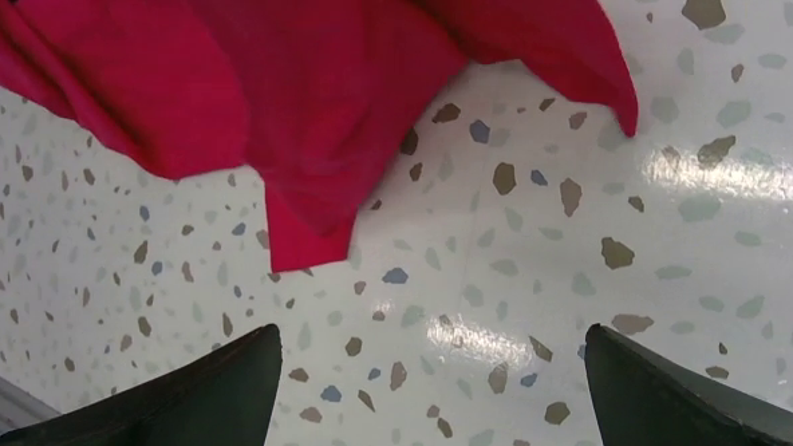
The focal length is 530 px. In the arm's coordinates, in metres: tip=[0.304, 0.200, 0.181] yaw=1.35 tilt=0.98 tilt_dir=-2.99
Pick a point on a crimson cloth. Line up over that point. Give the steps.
Crimson cloth: pixel (206, 54)
Where the gripper would land: (575, 309)
Gap right in the image ≈ -0.284 m
Gap up in the image ≈ 0.196 m
Image right, in the arm's axes = (cos(yaw), sin(yaw)) = (cos(1.35), sin(1.35)) = (0.219, 0.976)
Image up, in the arm's axes = (-sin(yaw), cos(yaw)) = (-0.976, 0.219)
Move = gap right × image right + gap up × image up = -0.284 × (0.219, 0.976) + 0.196 × (-0.976, 0.219) = (-0.253, -0.234) m
Target = tip + move = (0.304, 0.200) + (-0.253, -0.234) = (0.051, -0.034) m
Length of the move = √((-0.253)² + (-0.234)²) = 0.345 m
Lined up to begin with (within 0.02 m)? 0.345 ≥ 0.02, so no
